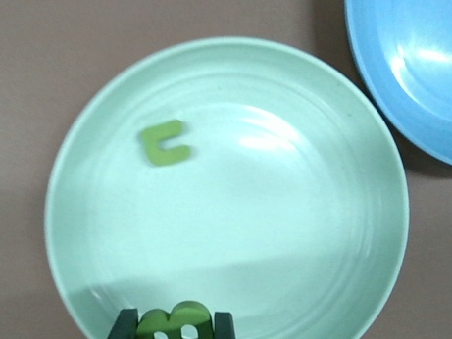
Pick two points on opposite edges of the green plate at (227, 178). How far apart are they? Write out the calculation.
Actual span ≈ 19.3 cm
Edges: (53, 171), (407, 229)
Apparent span = √((407 - 53)² + (229 - 171)²) = 359 px
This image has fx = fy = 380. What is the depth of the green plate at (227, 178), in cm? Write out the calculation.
Distance from the camera = focal length · actual span / apparent span = 380 · 19.3 / 359 = 20.4 cm
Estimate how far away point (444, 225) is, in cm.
24.8
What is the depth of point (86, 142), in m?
0.194
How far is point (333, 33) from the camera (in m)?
0.227
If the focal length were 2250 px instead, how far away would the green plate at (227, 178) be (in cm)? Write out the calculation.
Distance from the camera = focal length · actual span / apparent span = 2250 · 19.3 / 359 = 121.0 cm
